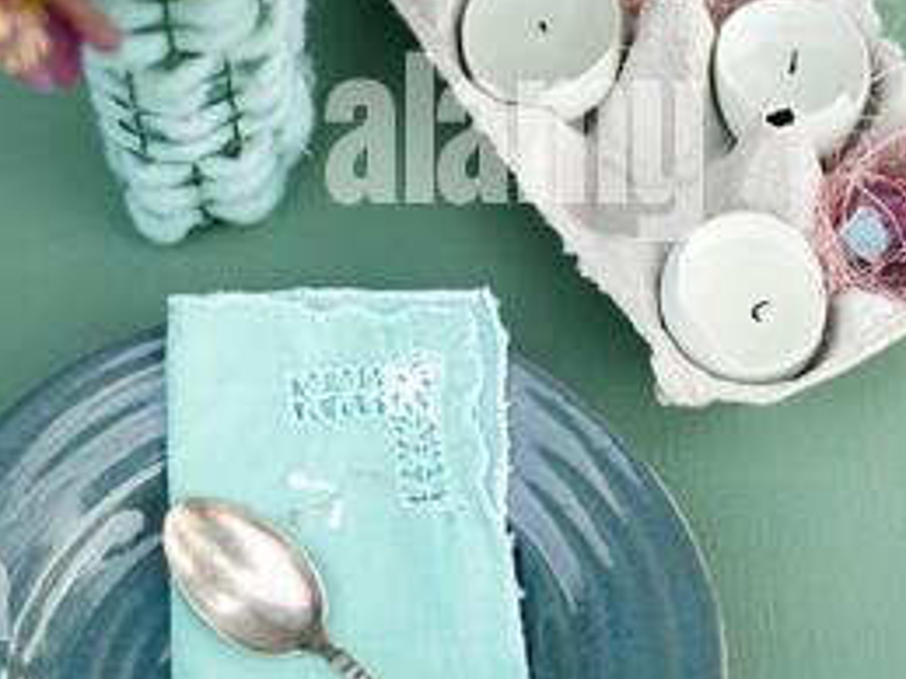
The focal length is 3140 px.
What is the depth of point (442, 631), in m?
0.891
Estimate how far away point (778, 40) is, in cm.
98.6
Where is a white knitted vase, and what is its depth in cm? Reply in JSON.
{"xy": [201, 78], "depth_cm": 90.7}
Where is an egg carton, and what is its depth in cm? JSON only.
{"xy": [669, 36], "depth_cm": 96.1}
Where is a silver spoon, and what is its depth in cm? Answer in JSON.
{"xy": [299, 624], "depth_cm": 88.4}
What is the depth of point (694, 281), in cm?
94.0
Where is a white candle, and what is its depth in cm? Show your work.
Position in the image: (543, 33)
Edge pixels: (470, 1), (617, 64)
Size in the image = √((617 - 470)² + (64 - 1)²) = 160 px
Actual size ≈ 5.0 cm
Distance = focal length × actual size / size in the image = 3140 × 5.0 / 160 = 98.1 cm
